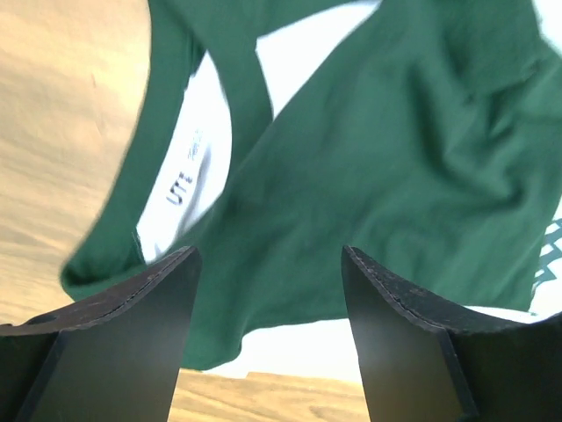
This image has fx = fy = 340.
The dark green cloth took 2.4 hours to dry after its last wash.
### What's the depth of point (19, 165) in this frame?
7.9 inches.

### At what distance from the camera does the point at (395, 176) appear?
Around 8.2 inches.

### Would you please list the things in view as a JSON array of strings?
["dark green cloth", "white material with dark lettering", "wooden surface", "two black gripper fingers"]

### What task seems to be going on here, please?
Handling or folding fabric

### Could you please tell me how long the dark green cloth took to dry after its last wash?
2.4 hours

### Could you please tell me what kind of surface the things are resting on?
They are resting on a light brown wooden surface.

